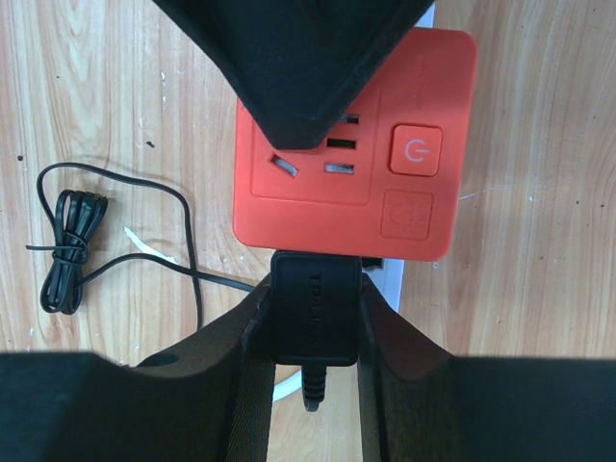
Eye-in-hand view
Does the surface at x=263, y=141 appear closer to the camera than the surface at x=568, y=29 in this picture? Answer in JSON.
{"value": true}

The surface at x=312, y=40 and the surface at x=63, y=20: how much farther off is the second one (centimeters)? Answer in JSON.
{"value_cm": 11.7}

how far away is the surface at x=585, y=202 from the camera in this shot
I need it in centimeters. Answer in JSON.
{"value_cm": 19.5}

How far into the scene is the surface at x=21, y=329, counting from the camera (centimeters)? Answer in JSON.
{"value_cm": 21.9}

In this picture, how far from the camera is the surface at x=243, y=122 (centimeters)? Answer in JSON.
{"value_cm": 10.3}

